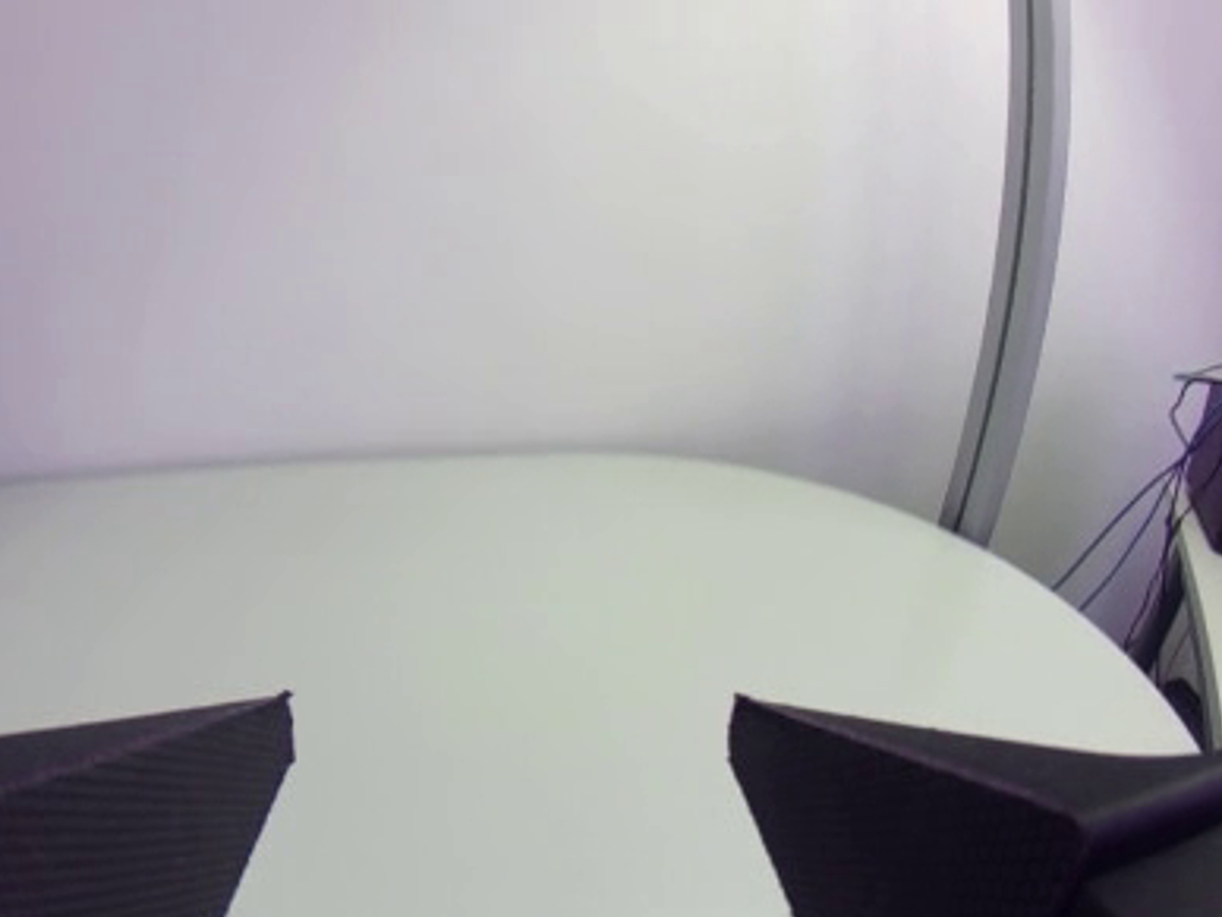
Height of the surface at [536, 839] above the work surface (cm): 0
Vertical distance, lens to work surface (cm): 34
